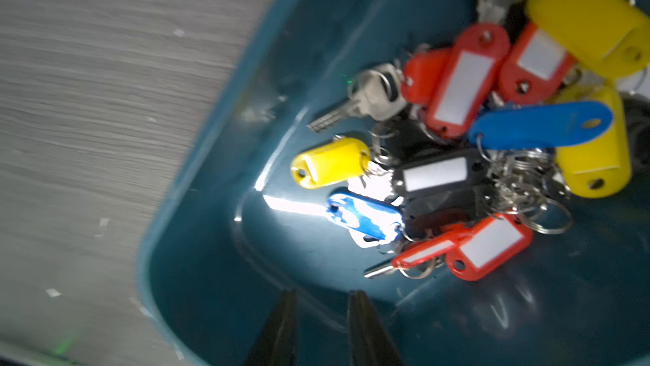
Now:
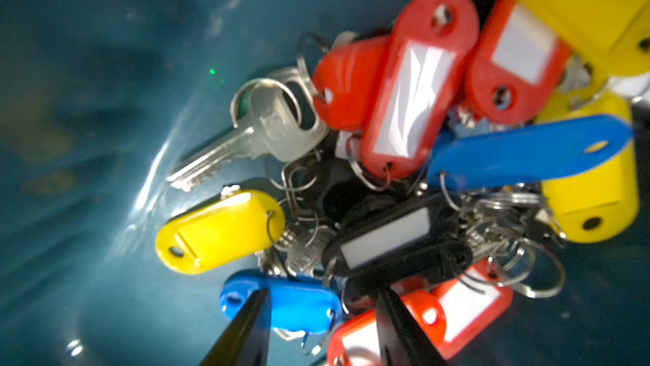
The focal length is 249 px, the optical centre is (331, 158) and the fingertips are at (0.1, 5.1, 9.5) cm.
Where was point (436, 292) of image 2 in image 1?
[473, 229]
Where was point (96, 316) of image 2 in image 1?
[249, 209]
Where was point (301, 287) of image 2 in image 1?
[377, 204]
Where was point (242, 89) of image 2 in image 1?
[356, 75]
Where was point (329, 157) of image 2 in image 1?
[405, 120]
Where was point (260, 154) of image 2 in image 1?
[364, 115]
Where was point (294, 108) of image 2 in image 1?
[386, 89]
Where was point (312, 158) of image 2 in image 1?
[394, 121]
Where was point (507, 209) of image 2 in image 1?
[532, 170]
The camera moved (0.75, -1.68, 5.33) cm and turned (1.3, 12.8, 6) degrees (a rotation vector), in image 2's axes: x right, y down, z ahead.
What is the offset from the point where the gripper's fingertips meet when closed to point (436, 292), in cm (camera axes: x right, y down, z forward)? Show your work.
Match in image 1: (473, 229)
Lens distortion: small
With the camera's turn undone = (473, 229) rotated by (-1.3, -12.8, -6) degrees = (413, 217)
Parallax in y = 217 − 292 = -75 px
Pixels from centre = 217 − 158 = 59 px
Depth = (focal length × move down − pixels from centre × move ahead) / parallax = (249 × (-1.68) − 59 × 5.33) / (-75) = (-418.32 − 314.47) / (-75) = -732.79 / (-75) = 9.8 cm
Right of the camera ≈ 4.2 cm
Down from the camera ≈ 4.9 cm
Offset = (right, down, depth) − fingertips = (4.2, 4.9, 9.8) − (0.1, 5.1, 9.5) = (4.1, -0.2, 0.3) cm
Would closing now pinch that exact spot? maybe
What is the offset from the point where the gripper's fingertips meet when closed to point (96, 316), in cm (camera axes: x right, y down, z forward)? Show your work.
Match in image 1: (249, 209)
Lens distortion: small
With the camera's turn undone = (249, 209) rotated by (-1.3, -12.8, -6) degrees = (188, 233)
Parallax in x = 188 − 96 = 92 px
Pixels from centre = 188 − 331 = -143 px
Depth = (focal length × move right − pixels from centre × move ahead) / parallax = (249 × 0.75 − (-143) × 5.33) / 92 = (186.75 − (-762.19)) / 92 = 948.94 / 92 = 10.3 cm
Right of the camera ≈ -9.7 cm
Down from the camera ≈ 6.1 cm
Offset = (right, down, depth) − fingertips = (-9.7, 6.1, 10.3) − (0.1, 5.1, 9.5) = (-9.8, 1.0, 0.8) cm
Would closing now pinch that exact spot? no
